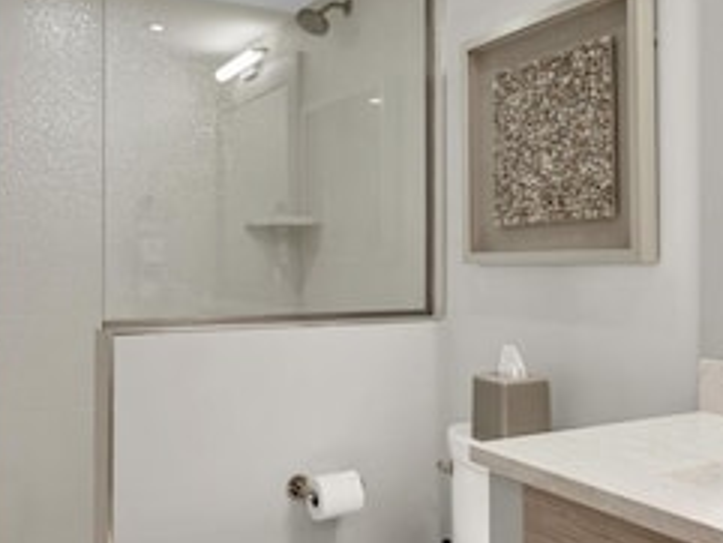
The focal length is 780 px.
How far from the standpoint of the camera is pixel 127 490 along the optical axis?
6.31 ft

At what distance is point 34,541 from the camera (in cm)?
240

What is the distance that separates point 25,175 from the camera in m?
2.17

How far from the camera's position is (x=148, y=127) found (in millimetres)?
2088

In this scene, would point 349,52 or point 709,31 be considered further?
point 349,52

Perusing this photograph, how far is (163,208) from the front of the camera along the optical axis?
6.84 ft

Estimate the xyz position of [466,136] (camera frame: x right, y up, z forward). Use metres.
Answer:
(0.30, 0.39, 2.28)

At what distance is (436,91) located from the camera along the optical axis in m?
2.44

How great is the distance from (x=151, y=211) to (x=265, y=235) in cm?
32

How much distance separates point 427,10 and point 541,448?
1.64 meters

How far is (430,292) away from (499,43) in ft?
2.50

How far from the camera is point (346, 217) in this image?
7.66 ft

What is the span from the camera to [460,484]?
1.94 meters

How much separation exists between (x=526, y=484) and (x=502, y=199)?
1139mm

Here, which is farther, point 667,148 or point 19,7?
point 19,7

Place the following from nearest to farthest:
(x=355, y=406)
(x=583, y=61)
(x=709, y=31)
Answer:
(x=709, y=31), (x=583, y=61), (x=355, y=406)

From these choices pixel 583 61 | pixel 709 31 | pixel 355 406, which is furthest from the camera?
pixel 355 406

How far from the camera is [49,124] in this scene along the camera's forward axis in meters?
2.16

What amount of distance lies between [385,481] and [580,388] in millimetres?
690

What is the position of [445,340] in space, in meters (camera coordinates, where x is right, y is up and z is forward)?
(0.26, -0.21, 2.41)

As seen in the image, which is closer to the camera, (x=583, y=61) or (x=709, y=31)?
(x=709, y=31)

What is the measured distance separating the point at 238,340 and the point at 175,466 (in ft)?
1.17

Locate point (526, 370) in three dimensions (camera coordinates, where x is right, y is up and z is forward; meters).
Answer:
(0.43, -0.26, 2.03)
